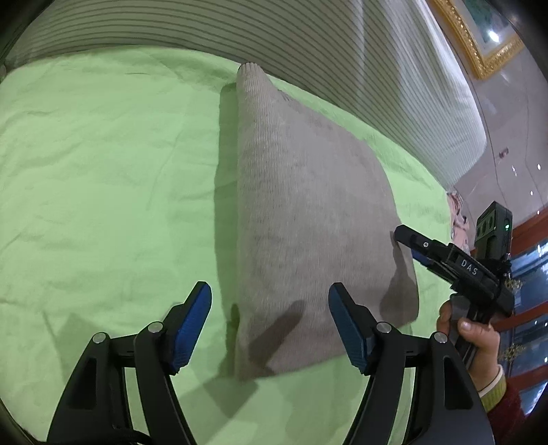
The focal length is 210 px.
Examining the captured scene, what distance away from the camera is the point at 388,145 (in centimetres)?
37.6

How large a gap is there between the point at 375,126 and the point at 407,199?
0.550 feet

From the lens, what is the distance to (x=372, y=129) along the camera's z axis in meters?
0.349

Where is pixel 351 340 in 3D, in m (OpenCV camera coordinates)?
(0.035, 0.049, 0.078)

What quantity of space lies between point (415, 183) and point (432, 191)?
0.124 m

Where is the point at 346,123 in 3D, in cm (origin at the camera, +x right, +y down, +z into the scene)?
(12.8, -17.8, 31.3)

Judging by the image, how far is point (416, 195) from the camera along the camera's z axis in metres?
0.416

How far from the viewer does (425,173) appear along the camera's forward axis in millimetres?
461

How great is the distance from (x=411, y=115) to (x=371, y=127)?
10.2 cm

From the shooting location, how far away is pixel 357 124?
1.074 feet

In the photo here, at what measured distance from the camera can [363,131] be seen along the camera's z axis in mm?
336

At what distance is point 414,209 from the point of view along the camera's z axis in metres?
0.392

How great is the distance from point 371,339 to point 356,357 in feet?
0.034

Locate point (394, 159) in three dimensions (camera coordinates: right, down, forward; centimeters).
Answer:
(26.8, -15.1, 38.6)

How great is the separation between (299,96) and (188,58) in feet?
0.534

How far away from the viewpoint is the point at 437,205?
49.1cm

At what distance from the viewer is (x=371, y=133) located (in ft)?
1.140
